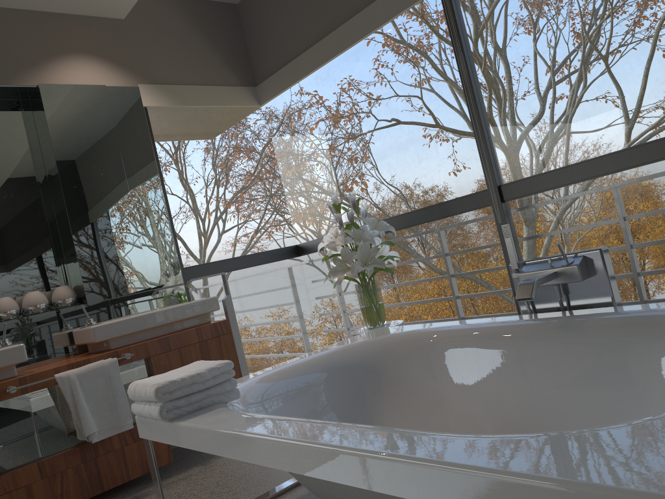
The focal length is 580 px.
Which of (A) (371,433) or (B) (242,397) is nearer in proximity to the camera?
(A) (371,433)

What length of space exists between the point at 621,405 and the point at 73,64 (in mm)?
3469

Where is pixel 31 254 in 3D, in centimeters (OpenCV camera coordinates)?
(-179, 6, 342)

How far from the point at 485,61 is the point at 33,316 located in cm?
1213

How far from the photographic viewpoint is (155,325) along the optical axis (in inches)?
125

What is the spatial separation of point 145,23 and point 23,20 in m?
0.77

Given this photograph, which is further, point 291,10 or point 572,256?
point 291,10

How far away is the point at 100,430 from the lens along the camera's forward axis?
9.09 ft

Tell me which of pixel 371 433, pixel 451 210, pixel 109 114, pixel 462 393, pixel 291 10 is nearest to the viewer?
pixel 371 433

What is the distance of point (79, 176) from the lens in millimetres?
3446

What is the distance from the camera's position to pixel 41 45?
3469 millimetres

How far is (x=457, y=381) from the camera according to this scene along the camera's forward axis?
237 centimetres

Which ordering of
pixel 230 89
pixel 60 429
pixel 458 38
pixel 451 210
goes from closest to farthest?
1. pixel 60 429
2. pixel 458 38
3. pixel 451 210
4. pixel 230 89

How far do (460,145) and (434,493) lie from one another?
14.3 ft

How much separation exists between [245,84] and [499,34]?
7.04 feet

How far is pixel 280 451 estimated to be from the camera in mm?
1423

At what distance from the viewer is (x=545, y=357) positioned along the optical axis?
208 centimetres

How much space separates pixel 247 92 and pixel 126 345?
2.15 meters

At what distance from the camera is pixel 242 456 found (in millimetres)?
1574

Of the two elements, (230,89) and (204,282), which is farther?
(204,282)

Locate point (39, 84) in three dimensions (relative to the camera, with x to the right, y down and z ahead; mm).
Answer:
(-1724, -940, 3393)

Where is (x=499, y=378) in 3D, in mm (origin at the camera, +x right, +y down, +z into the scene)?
(642, 517, 2212)

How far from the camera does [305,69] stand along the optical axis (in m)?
3.96
